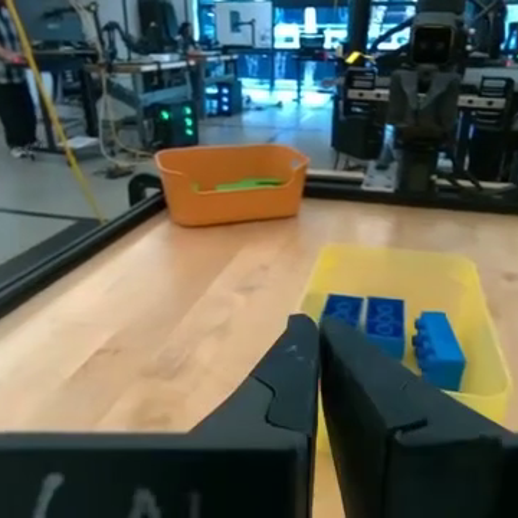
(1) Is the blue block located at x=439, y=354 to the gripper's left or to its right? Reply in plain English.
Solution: Right, that's it.
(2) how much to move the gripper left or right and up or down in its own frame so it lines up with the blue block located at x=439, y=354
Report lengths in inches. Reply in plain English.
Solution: Go 4.0in to the right and 4.5in down.
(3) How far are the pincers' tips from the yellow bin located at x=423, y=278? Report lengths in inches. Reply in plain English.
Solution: 12.5in in a straight line.
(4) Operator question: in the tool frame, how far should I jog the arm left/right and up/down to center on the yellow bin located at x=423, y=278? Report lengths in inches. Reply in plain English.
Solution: It's 4.6in to the right and 3.7in down in the gripper's frame.
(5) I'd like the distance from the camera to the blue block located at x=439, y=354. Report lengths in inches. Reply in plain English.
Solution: I'd estimate 12.6in.
